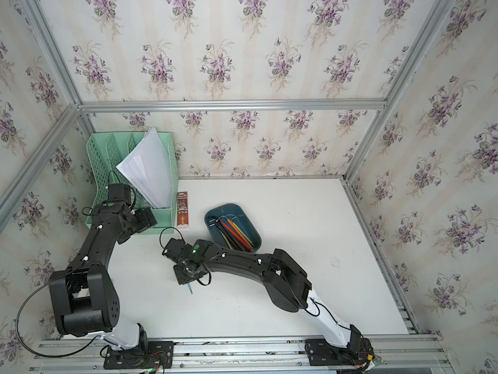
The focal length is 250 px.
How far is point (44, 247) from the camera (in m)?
0.80
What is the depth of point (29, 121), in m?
0.74
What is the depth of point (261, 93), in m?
0.97
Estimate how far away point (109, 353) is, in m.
0.75
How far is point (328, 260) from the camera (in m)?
0.94
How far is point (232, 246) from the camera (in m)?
0.98
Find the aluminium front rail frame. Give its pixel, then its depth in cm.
(200, 357), 75.5 cm
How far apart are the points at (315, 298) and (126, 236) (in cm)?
57.4
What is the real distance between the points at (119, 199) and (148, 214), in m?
0.14
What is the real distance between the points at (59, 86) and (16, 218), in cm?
48.6
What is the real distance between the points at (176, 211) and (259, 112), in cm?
54.8
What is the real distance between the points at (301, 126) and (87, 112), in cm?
88.4
